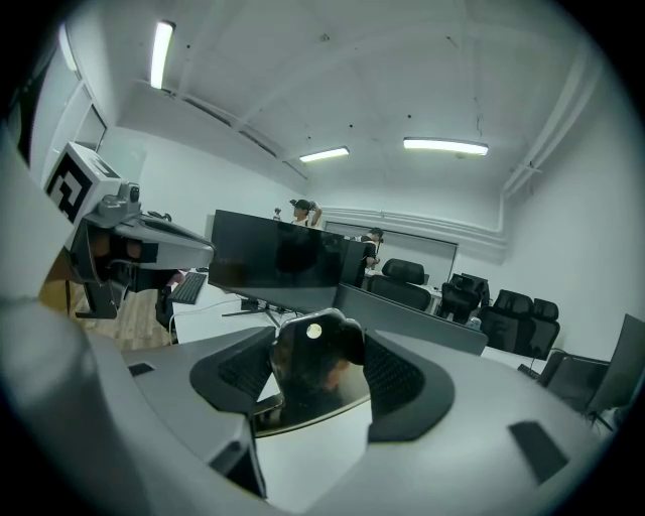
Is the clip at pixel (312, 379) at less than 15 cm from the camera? Yep.
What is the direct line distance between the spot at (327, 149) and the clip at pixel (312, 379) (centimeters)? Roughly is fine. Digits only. 326
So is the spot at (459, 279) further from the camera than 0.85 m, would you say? Yep.
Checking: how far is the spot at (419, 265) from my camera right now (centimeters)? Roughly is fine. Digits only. 112
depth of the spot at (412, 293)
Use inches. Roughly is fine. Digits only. 43
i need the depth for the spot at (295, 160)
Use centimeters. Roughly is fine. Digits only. 419
